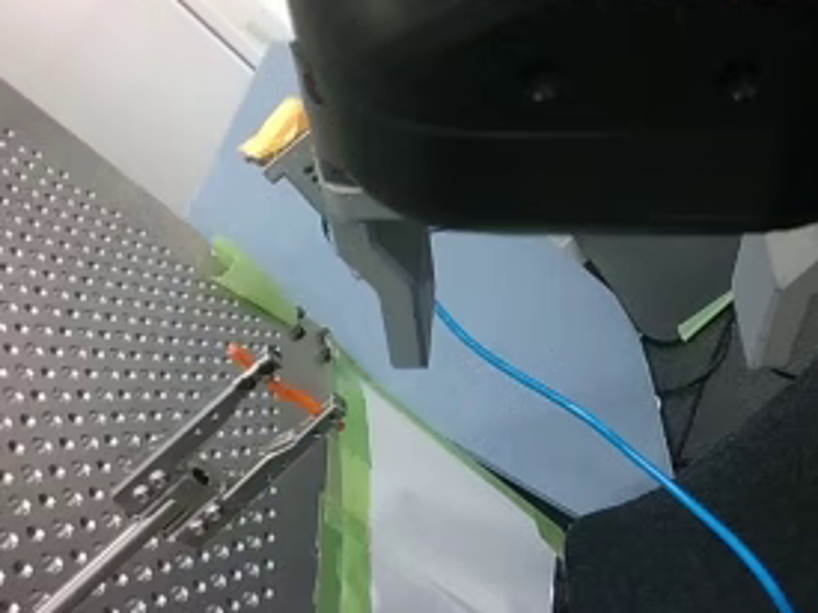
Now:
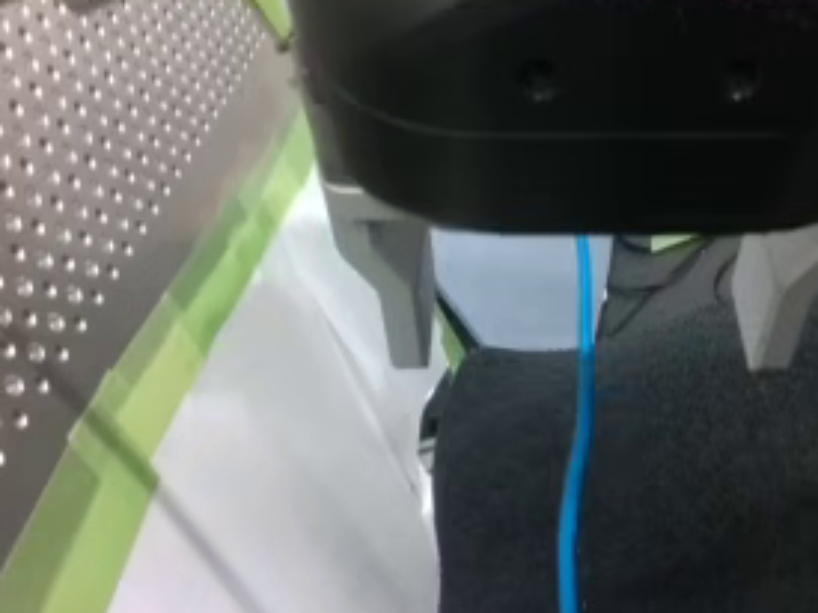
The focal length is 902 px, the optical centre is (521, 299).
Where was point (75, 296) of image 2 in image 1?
out of view
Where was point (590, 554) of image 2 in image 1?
out of view
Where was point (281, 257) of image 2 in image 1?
[384, 561]
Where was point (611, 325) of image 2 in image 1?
[679, 431]
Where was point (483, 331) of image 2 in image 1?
[570, 503]
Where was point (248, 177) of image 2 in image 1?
[325, 498]
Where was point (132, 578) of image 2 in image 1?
out of view
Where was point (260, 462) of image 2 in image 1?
out of view
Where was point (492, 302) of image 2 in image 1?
[566, 469]
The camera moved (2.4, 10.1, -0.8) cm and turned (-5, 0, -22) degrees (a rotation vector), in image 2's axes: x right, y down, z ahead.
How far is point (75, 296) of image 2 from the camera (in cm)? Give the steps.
In image 1: out of view, so can't triangulate
Estimated depth ≈ 39.9 cm
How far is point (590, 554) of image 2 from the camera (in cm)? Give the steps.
In image 1: out of view, so can't triangulate
Estimated depth ≈ 71.3 cm
